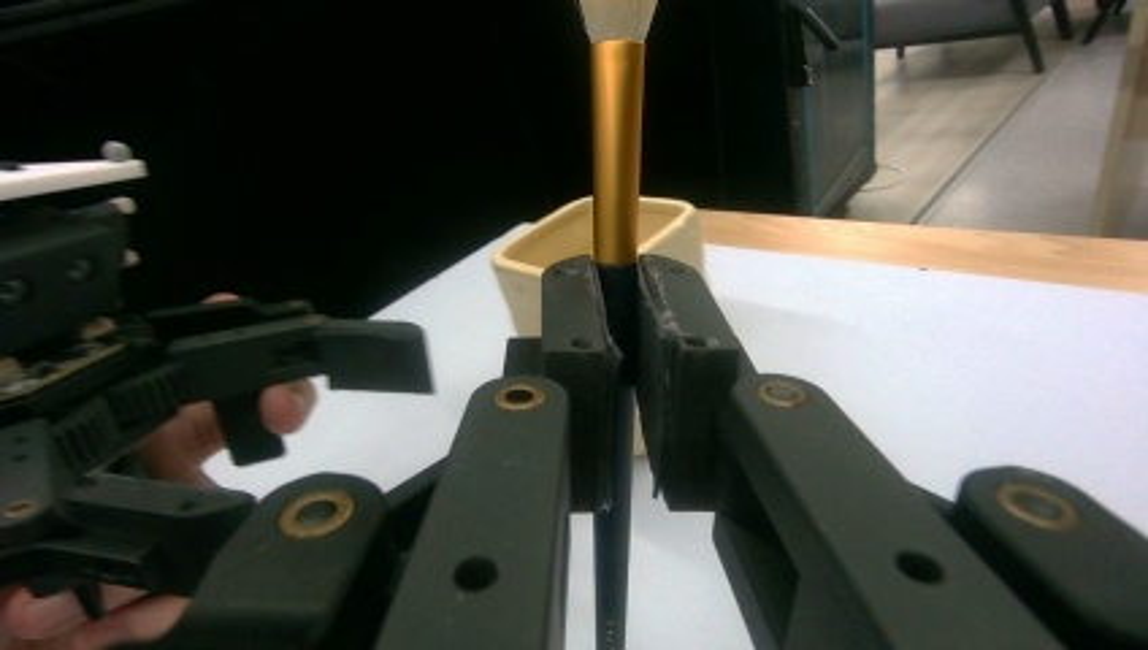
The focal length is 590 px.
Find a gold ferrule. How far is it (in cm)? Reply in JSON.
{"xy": [615, 55], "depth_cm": 8.7}
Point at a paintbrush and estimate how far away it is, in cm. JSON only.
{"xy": [618, 182], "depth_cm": 8.7}
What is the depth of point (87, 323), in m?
0.183
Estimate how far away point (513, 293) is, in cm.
28.4
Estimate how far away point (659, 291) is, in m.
0.089
